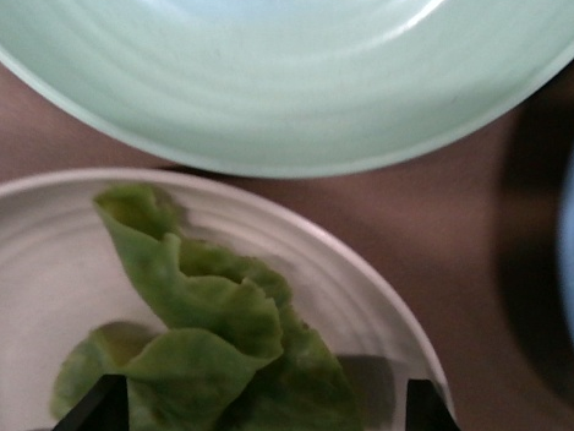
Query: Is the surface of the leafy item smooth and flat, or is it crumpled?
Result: It is crumpled, with wavy, folded edges.
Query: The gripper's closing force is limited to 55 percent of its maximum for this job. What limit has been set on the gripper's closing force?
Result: The closing force is limited to 55 percent of its maximum.
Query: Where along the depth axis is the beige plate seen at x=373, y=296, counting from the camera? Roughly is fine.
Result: ~138 millimeters
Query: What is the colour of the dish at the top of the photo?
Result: The dish at the top is pale mint green.
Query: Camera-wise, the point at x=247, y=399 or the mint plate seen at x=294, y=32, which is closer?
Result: the mint plate seen at x=294, y=32
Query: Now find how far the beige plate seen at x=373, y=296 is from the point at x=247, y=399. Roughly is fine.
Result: ~57 millimeters
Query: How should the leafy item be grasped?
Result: It should be grasped gently, with light pressure, so that its thin folds are not crushed or torn.
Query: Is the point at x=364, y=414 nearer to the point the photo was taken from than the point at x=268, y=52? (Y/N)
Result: N
